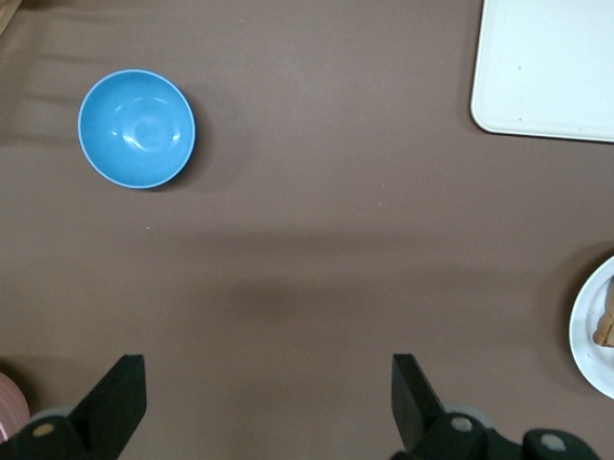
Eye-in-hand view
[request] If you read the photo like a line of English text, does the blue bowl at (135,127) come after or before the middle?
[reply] before
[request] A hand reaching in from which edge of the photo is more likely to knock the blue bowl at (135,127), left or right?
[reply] left
